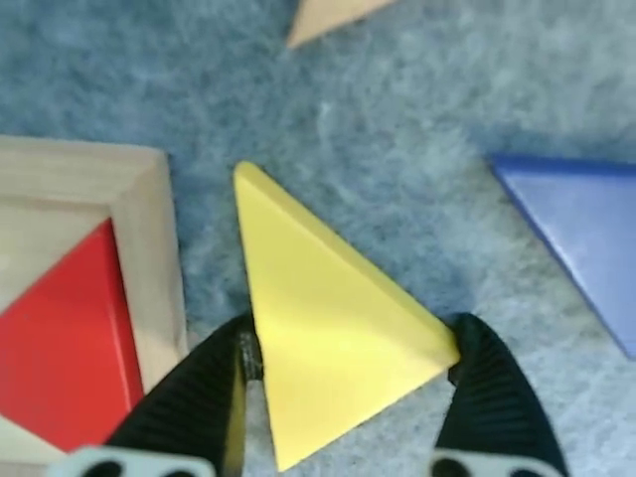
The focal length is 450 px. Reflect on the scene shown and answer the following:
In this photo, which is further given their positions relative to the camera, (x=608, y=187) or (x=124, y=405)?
(x=124, y=405)

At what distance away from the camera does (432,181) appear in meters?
0.086

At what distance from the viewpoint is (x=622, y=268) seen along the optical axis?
89 millimetres

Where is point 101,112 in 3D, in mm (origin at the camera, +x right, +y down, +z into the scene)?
(-42, -23, 82)

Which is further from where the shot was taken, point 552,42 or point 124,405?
point 124,405

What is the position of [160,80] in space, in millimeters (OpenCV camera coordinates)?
(-30, -28, 79)

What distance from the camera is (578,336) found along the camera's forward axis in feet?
0.345

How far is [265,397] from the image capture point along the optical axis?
117mm

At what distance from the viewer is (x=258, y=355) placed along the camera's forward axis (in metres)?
0.105

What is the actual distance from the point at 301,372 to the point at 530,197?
64mm

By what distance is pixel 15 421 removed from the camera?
0.116 m

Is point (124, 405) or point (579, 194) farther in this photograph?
point (124, 405)

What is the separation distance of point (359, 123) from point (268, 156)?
0.018 meters

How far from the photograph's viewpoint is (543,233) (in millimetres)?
87

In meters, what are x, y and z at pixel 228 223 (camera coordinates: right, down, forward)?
(-0.021, -0.003, 0.094)

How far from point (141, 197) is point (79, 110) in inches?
0.75

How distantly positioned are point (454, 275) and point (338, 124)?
4.2 centimetres

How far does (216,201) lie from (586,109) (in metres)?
0.071

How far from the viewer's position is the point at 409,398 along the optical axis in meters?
0.120

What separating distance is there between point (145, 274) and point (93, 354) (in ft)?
0.085

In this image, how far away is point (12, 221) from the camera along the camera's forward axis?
94mm
